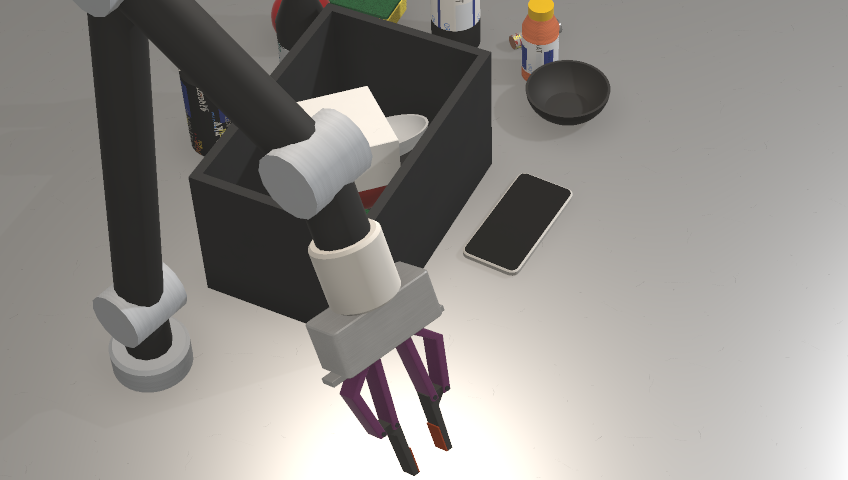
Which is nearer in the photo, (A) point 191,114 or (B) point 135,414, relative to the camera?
(B) point 135,414

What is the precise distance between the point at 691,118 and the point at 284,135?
787mm

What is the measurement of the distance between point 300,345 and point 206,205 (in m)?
0.18

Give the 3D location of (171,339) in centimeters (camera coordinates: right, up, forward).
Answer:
(-26.0, -10.2, 188.6)

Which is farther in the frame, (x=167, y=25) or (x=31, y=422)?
(x=31, y=422)

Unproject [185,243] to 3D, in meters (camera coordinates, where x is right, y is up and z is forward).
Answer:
(-0.264, -0.004, 2.031)

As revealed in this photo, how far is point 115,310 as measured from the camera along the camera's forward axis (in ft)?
5.93

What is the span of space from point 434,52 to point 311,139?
53.9 centimetres

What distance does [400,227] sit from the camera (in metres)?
1.89

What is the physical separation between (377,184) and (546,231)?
0.21 m

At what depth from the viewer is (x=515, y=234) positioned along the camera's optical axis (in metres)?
2.02

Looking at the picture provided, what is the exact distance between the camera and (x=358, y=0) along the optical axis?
2256 millimetres

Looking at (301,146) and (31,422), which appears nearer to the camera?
(301,146)

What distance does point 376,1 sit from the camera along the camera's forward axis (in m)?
2.25

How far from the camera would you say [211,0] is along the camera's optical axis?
2.31 meters

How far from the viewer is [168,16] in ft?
4.80

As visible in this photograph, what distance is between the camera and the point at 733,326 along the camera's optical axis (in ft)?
6.32
